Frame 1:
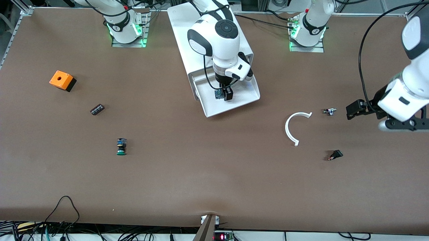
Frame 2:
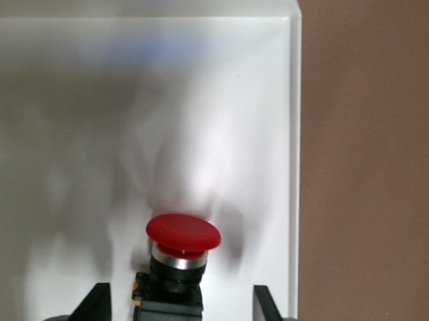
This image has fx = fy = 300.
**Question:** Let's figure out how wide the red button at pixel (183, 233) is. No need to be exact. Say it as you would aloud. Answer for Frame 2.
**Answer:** thirty-eight millimetres

